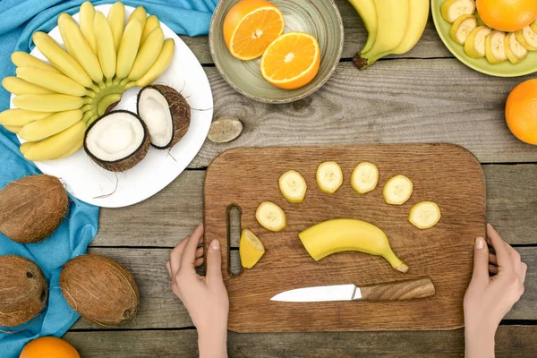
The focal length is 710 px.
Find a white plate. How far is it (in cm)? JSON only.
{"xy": [156, 160], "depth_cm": 97.0}
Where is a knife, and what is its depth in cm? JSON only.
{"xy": [360, 292], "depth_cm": 94.6}
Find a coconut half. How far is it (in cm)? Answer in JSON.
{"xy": [117, 140], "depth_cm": 90.8}
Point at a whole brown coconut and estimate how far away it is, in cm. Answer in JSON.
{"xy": [99, 289], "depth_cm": 90.9}
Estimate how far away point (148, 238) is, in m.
1.000
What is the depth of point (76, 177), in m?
0.965
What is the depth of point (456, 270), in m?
0.962
